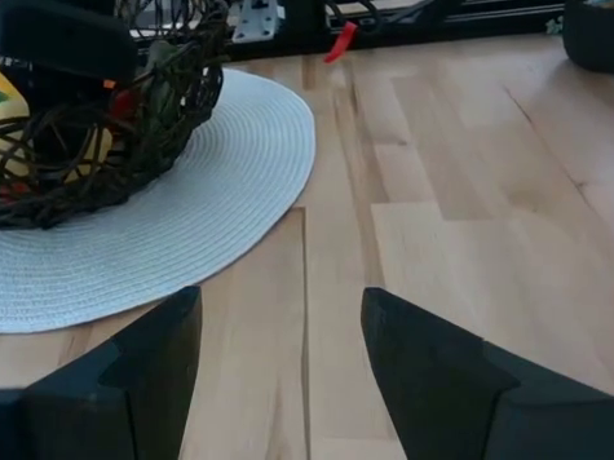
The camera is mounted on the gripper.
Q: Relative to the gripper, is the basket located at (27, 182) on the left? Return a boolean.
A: True
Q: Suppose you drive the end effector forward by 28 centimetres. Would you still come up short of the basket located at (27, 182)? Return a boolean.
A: False
